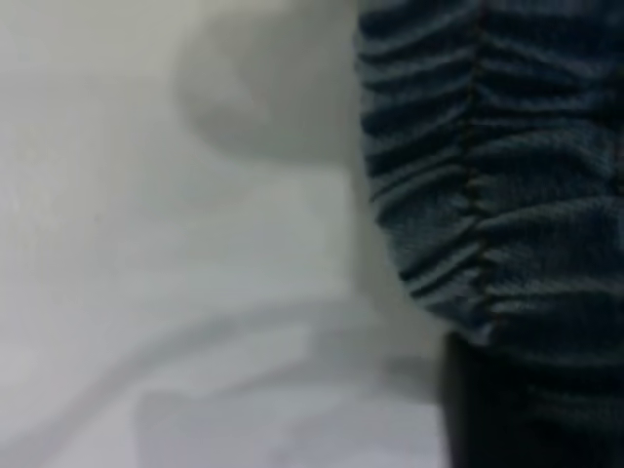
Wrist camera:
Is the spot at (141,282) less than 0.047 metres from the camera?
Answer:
nope
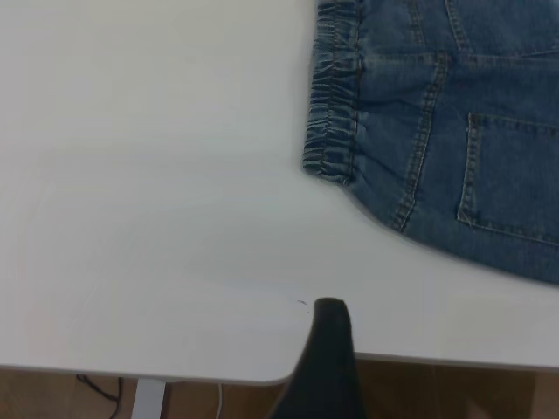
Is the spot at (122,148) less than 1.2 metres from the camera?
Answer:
yep
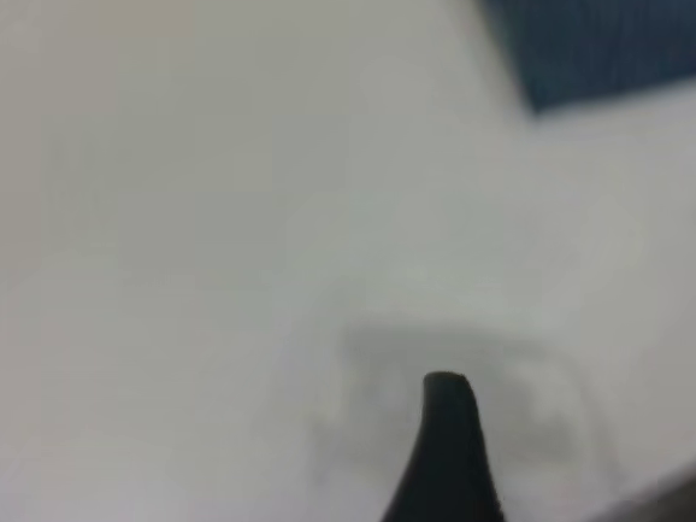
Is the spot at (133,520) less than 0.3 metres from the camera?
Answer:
nope
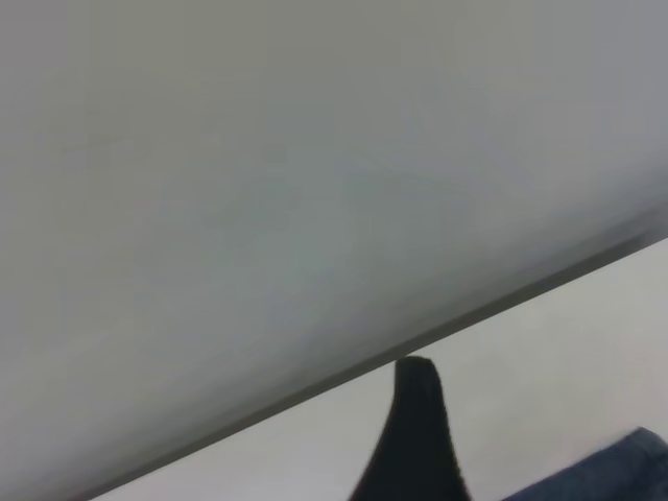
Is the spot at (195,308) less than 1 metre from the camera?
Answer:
yep
